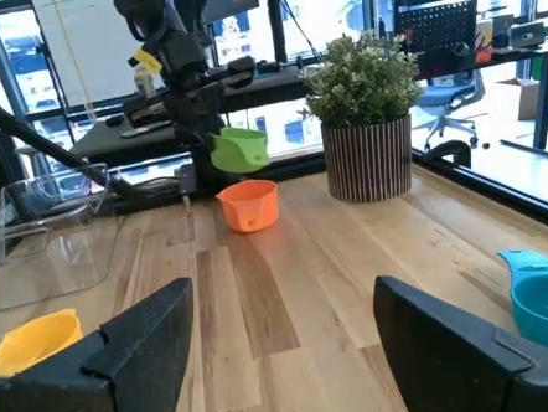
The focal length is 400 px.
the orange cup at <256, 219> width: 7.9 cm.
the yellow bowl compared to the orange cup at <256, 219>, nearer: The yellow bowl.
